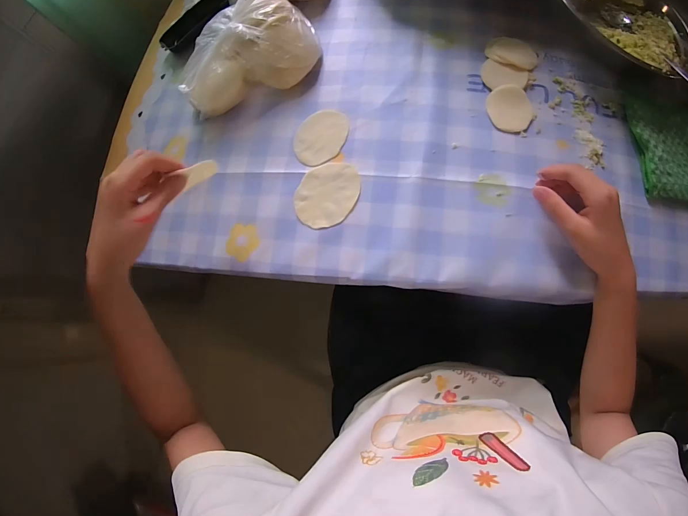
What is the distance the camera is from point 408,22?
1.060 feet

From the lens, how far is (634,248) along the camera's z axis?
0.830ft

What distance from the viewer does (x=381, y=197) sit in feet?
1.00

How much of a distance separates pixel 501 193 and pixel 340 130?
0.524 feet

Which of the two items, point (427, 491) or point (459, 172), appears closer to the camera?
point (427, 491)

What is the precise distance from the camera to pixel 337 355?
0.48 meters

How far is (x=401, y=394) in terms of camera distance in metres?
0.32

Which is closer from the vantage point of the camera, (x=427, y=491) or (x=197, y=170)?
(x=427, y=491)

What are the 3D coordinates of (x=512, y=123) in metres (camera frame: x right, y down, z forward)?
(0.155, -0.128, 0.287)

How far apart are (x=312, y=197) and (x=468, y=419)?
0.24 metres

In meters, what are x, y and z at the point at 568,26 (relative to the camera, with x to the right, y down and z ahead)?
(0.249, -0.270, 0.279)

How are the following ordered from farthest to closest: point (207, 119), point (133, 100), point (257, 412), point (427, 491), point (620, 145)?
point (257, 412) > point (133, 100) > point (207, 119) > point (620, 145) > point (427, 491)

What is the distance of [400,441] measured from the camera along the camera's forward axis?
260 millimetres

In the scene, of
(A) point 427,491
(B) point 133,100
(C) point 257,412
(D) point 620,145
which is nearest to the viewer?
(A) point 427,491

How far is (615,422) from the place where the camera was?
0.768ft

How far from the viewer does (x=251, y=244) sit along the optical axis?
325 millimetres

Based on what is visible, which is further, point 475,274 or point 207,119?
point 207,119

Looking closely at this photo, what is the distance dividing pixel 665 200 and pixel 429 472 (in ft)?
1.13

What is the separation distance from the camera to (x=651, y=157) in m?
0.23

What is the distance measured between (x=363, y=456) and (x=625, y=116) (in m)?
0.41

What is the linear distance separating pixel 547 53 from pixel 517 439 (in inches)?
15.07

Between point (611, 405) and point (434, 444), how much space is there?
0.589ft

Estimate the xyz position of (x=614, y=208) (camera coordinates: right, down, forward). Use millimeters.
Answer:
(205, -39, 210)
